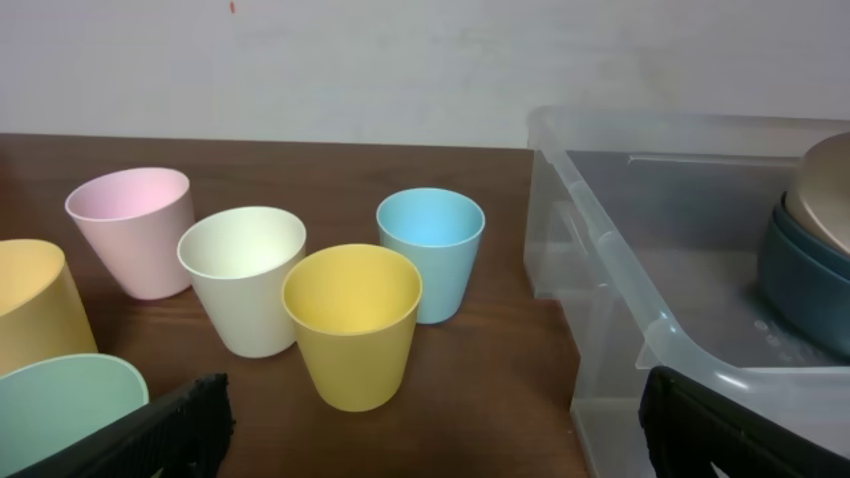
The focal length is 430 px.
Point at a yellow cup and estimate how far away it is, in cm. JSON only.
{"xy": [352, 287], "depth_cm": 27.9}
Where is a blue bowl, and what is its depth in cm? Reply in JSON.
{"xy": [806, 291], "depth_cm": 30.6}
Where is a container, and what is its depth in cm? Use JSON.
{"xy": [659, 185], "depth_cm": 37.6}
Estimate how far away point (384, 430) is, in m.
0.260
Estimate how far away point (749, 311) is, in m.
0.354
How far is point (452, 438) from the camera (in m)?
0.258
